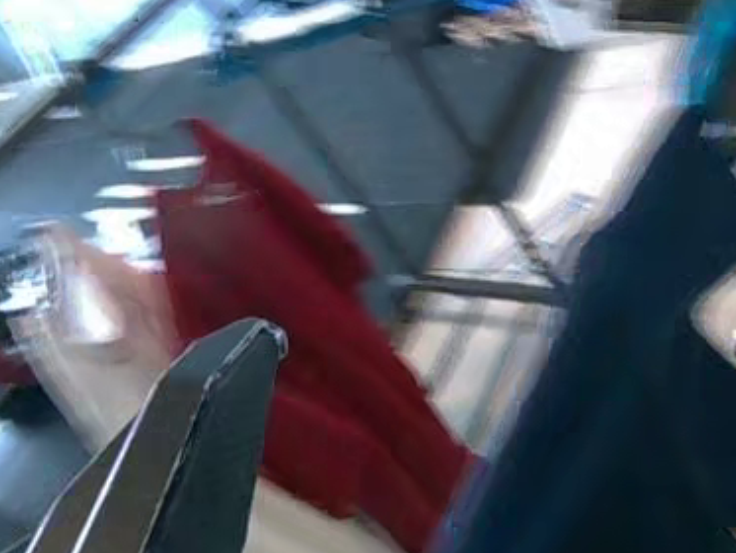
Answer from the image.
Point [40, 546] is at a depth of 7.6 centimeters.
The camera sees point [46, 275] at a depth of 65.7 centimeters.
Depth comparison of point [223, 516] and point [316, 368]: the farther is point [316, 368].
From where the picture was taken, point [399, 413] is about 79.7 centimeters away.
From the camera's viewpoint, the closer of point [221, 155] and point [158, 399] is point [158, 399].
